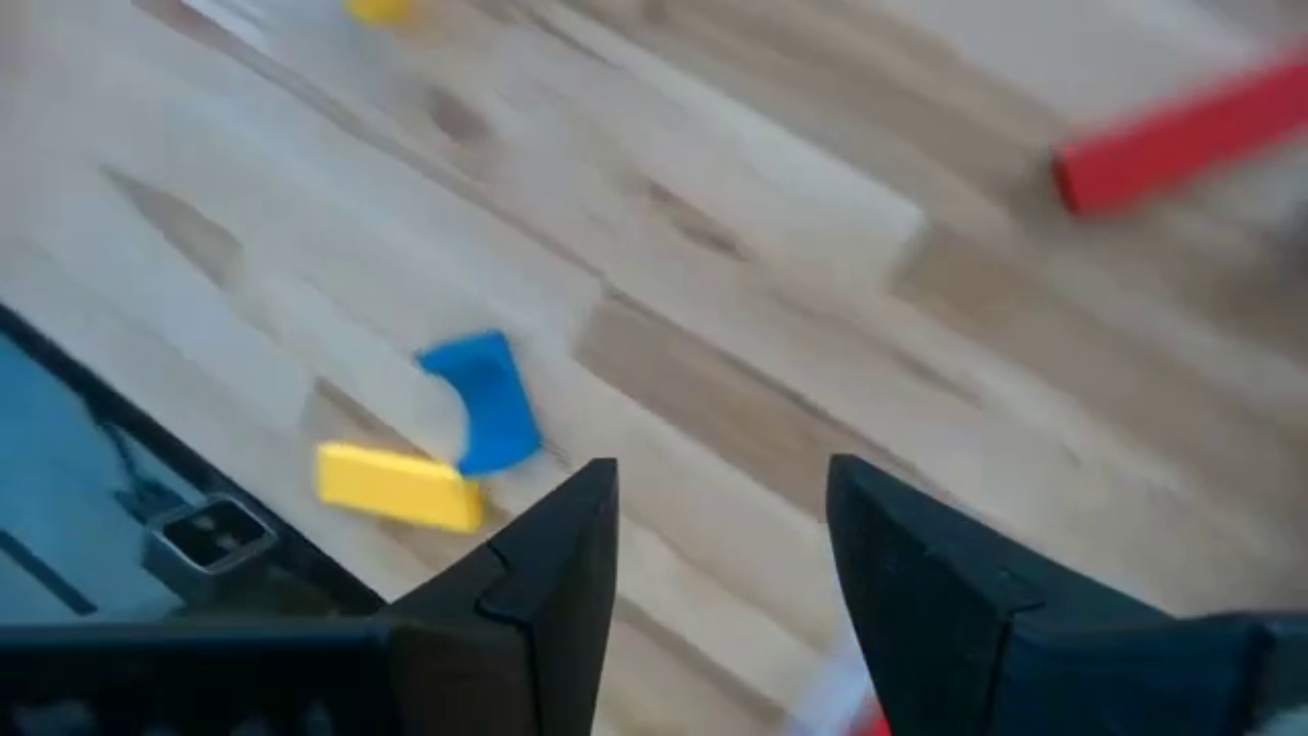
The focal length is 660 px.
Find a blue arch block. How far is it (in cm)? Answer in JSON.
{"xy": [479, 401], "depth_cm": 31.2}
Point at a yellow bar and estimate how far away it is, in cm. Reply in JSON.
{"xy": [401, 487], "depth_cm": 33.5}
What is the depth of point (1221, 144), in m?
0.215
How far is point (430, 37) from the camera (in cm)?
30.4
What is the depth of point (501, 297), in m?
0.315
